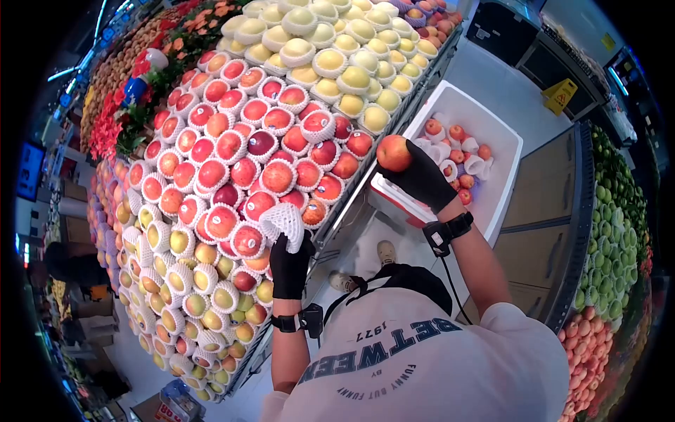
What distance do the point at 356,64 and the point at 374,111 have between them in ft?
0.518

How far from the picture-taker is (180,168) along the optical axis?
482 mm

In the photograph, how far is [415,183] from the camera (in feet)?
1.360

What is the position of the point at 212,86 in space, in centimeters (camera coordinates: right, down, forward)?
(-40.8, -40.8, 47.4)

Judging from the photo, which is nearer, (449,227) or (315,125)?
(449,227)

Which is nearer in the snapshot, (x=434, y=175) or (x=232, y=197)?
(x=434, y=175)

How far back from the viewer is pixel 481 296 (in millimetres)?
354

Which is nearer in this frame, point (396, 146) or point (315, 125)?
point (396, 146)

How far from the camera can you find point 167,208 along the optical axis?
0.476 metres

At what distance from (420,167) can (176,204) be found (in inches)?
25.00

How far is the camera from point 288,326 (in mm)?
376

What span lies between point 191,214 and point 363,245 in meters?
1.204

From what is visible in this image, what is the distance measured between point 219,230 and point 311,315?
11.65 inches

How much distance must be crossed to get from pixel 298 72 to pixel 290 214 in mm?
446

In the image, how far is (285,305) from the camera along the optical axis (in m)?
0.385

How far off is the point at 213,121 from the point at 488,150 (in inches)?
44.63

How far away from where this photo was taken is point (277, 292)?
0.386 m

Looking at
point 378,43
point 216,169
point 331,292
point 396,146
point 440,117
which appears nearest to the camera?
point 396,146

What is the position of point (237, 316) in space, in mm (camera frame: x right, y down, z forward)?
(-333, 291, 558)

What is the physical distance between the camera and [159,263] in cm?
44.3

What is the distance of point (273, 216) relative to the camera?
0.347 m

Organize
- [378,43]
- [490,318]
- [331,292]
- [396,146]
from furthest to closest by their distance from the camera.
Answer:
[331,292], [378,43], [396,146], [490,318]

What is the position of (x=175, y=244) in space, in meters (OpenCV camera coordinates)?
(-0.461, 0.062, 0.452)
